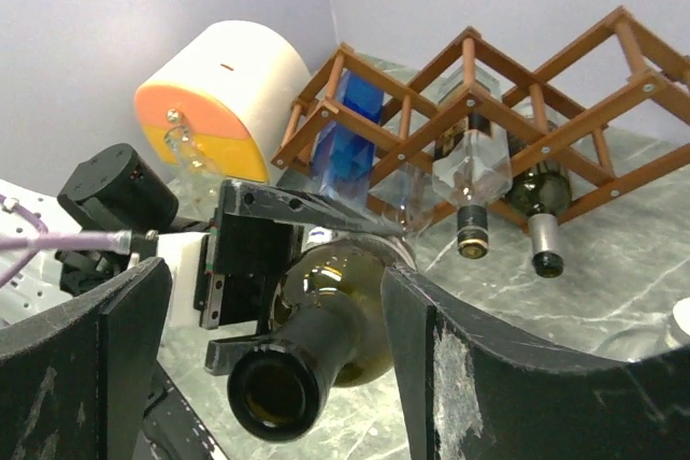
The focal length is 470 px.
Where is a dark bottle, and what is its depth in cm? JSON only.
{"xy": [325, 348], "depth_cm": 16.1}
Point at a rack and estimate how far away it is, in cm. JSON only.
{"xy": [663, 81], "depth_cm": 41.7}
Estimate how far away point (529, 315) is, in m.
0.541
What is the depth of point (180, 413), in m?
0.578
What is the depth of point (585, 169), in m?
0.514
